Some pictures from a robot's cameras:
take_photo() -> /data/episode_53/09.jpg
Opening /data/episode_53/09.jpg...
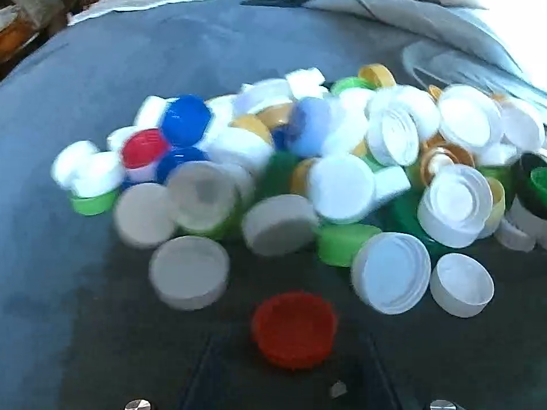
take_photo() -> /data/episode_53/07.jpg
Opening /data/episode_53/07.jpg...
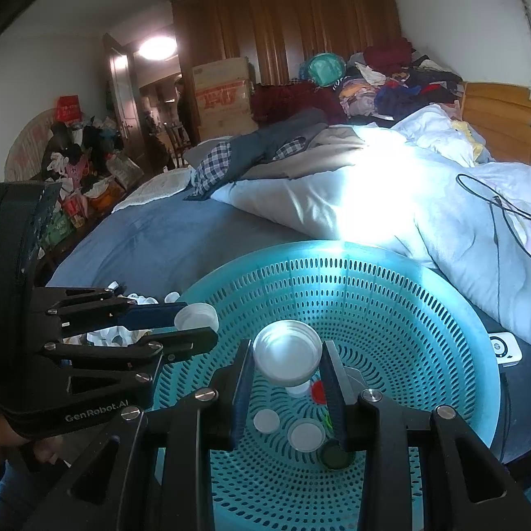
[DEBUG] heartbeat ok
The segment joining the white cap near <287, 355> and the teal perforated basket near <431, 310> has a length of 23.6 cm.
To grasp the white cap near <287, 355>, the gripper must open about 3.3 cm.
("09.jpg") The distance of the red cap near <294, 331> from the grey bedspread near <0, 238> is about 18.4 cm.
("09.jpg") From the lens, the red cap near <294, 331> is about 12.5 cm away.
